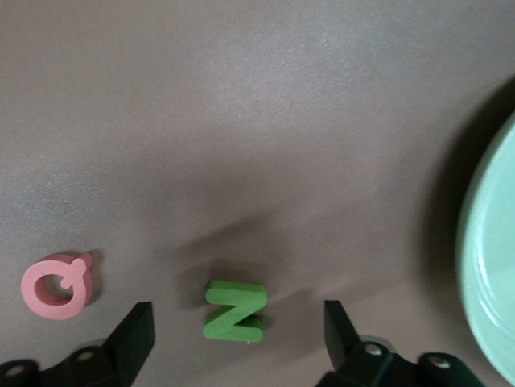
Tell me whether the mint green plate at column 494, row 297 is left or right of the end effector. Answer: right
